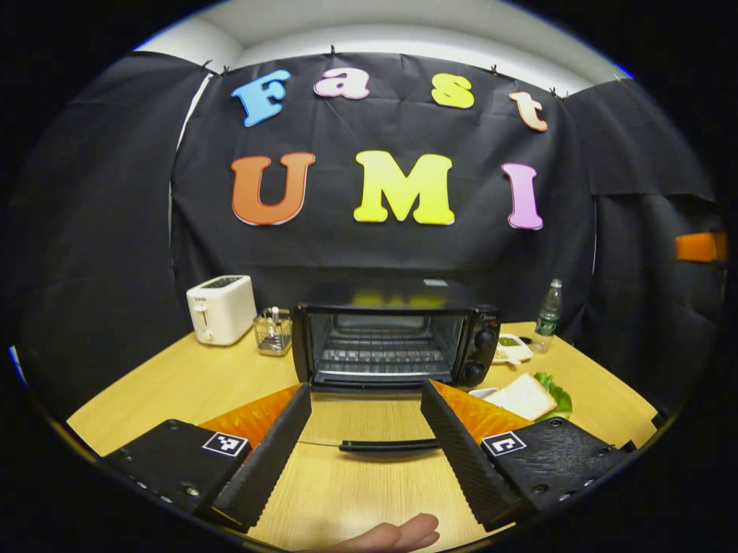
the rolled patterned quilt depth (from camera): Rolled patterned quilt not found
the spot at pixel x=297, y=407 depth (from camera): 11 cm
white toaster (x, y): x=221, y=308
